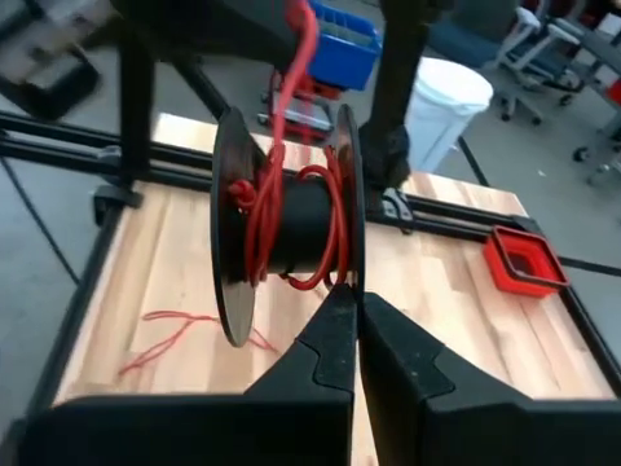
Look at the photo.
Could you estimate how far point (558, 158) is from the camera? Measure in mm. 3100 millimetres
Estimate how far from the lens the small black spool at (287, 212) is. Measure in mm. 124 millimetres
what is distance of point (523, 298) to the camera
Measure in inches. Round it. 27 inches
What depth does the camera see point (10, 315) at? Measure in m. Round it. 1.16 metres
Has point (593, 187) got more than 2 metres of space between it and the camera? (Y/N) Y
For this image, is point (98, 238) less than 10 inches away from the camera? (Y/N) N
